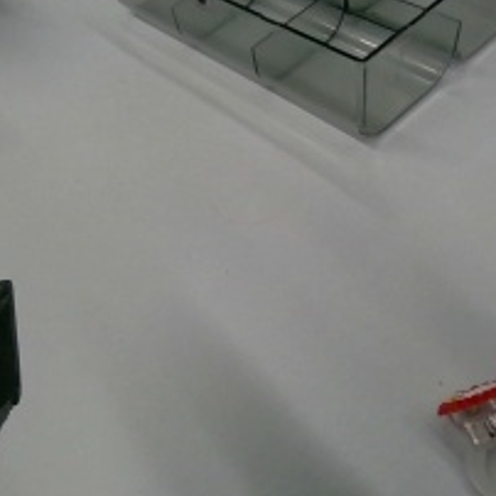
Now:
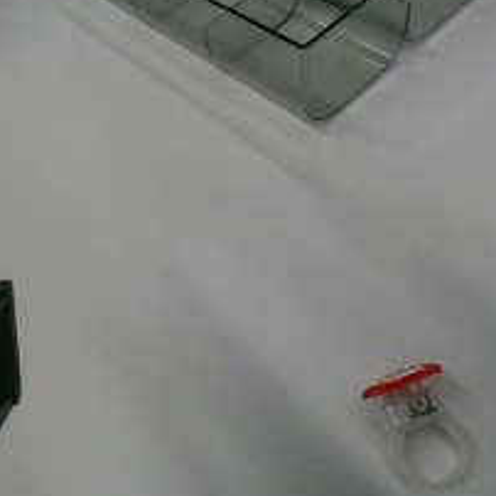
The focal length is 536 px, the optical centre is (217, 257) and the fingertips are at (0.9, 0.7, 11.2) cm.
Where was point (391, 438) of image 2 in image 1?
[470, 457]
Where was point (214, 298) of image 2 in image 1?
[269, 313]
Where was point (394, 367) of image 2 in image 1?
[467, 382]
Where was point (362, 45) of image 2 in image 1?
[411, 63]
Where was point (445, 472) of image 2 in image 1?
out of view
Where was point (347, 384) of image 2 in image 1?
[418, 400]
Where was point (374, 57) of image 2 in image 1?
[422, 74]
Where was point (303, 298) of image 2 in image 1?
[364, 313]
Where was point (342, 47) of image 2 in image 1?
[393, 64]
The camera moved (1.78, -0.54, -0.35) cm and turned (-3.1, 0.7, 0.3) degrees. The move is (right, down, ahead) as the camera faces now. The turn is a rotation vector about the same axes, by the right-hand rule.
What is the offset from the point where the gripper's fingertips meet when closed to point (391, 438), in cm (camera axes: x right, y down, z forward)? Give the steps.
In image 1: (470, 457)
Lens distortion: small
Without the rotation = (470, 457) rotated by (3.1, -0.7, -0.3) degrees = (458, 422)
Shift in x = 458 - 391 = 67 px
Pixels from centre = 458 - 217 = 241 px
Depth = (focal length * move right - pixels from centre * move ahead) / shift = (536 * 1.78 - 241 * (-0.35)) / 67 = (954.08 - (-84.35)) / 67 = 1038.43 / 67 = 15.5 cm
Right of the camera = (x - centre x) * depth / focal length = (391 - 217) * 15.5 / 536 = 5.0 cm
Down from the camera = (y - centre y) * depth / focal length = (438 - 257) * 15.5 / 536 = 5.2 cm
Offset = (right, down, depth) - fingertips = (5.0, 5.2, 15.5) - (0.9, 0.7, 11.2) = (4.1, 4.5, 4.3) cm
Between the fingers? no
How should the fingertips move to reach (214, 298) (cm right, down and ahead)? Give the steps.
In image 1: (269, 313)
Lens distortion: small
Without the rotation = (269, 313) rotated by (3.1, -0.7, -0.3) degrees = (262, 284)
Shift in x = 262 - 214 = 48 px
Pixels from centre = 262 - 217 = 45 px
Depth = (focal length * move right - pixels from centre * move ahead) / shift = (536 * 1.78 - 45 * (-0.35)) / 48 = (954.08 - (-15.75)) / 48 = 969.83 / 48 = 20.2 cm
Right of the camera = (x - centre x) * depth / focal length = (214 - 217) * 20.2 / 536 = -0.1 cm
Down from the camera = (y - centre y) * depth / focal length = (298 - 257) * 20.2 / 536 = 1.5 cm
Offset = (right, down, depth) - fingertips = (-0.1, 1.5, 20.2) - (0.9, 0.7, 11.2) = (-1.0, 0.8, 9.0) cm
Between the fingers? no
